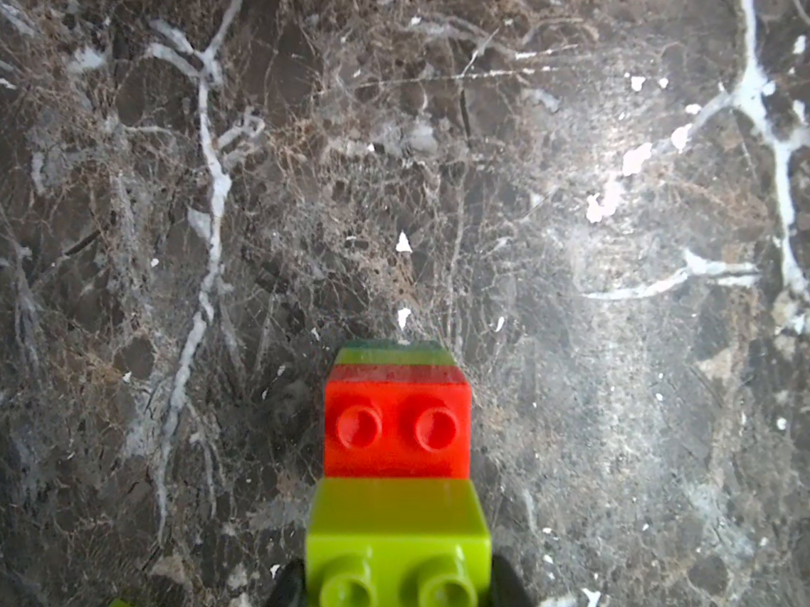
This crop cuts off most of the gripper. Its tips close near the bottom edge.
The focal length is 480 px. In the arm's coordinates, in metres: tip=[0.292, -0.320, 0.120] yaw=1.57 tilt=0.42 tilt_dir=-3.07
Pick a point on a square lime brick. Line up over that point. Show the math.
Square lime brick: pixel (400, 544)
Going straight down, the gripper lands at: (386, 578)
Offset right in the image: about 0.002 m
Offset up in the image: about 0.015 m
Image right, in the arm's axes = (cos(yaw), sin(yaw)) = (cos(1.57), sin(1.57)) = (0.001, 1.000)
Image up, in the arm's axes = (-sin(yaw), cos(yaw)) = (-1.000, 0.001)
Move = offset right * image right + offset up * image up = 0.002 * (0.001, 1.000) + 0.015 * (-1.000, 0.001) = (-0.015, 0.002) m
Goal = tip + move = (0.292, -0.320) + (-0.015, 0.002) = (0.277, -0.318) m
Length of the move = sqrt((-0.015)^2 + 0.002^2) = 0.015 m
Lined up before the move (within 0.02 m)? 0.015 < 0.02, so yes
